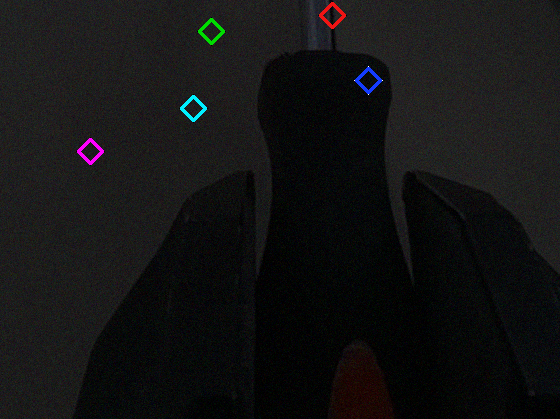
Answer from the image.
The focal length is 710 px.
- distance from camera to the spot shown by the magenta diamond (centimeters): 10.1
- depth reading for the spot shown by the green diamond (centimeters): 10.9
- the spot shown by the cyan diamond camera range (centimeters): 10.7
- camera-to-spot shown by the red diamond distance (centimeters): 10.9
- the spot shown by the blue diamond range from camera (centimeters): 9.2
